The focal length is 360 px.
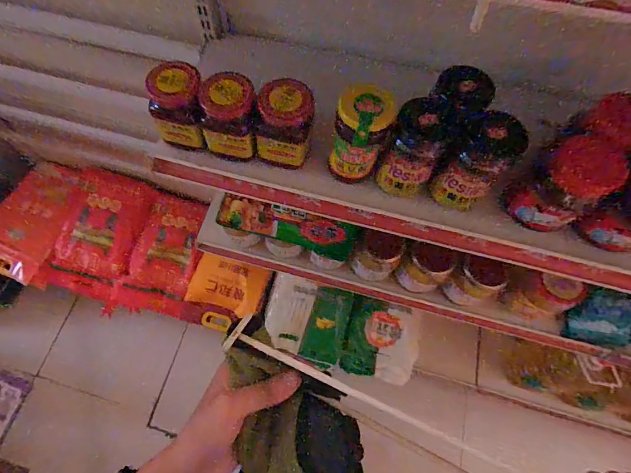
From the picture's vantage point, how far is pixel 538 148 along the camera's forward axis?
0.522 meters

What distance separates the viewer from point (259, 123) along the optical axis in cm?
45.5

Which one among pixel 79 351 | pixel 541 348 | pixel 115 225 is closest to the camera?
pixel 541 348

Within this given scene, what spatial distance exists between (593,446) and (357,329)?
2.765 ft

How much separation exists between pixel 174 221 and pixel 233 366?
1102 mm

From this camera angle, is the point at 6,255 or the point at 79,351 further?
the point at 79,351

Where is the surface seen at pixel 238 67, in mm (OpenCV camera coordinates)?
(-144, -312, 650)

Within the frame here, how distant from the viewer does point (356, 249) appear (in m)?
0.735

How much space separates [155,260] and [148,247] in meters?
0.054

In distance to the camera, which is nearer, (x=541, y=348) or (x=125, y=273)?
(x=541, y=348)

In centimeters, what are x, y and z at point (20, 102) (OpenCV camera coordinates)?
(-94.6, -43.1, 105.8)

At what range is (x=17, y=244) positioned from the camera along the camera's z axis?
1263mm

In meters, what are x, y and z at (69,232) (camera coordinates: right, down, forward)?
(-0.912, -0.015, 1.244)

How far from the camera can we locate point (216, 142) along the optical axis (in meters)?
0.494

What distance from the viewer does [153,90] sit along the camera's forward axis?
1.451 feet

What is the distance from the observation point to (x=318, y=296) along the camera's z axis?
1142 millimetres

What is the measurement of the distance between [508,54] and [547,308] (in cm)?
47.4

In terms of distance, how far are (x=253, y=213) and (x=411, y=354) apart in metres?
0.791

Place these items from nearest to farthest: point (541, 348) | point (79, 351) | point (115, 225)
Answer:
point (541, 348) < point (115, 225) < point (79, 351)

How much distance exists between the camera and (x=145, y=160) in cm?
119.5

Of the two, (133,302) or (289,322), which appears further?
(133,302)

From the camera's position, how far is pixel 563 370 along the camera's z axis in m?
1.066

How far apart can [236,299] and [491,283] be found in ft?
2.541
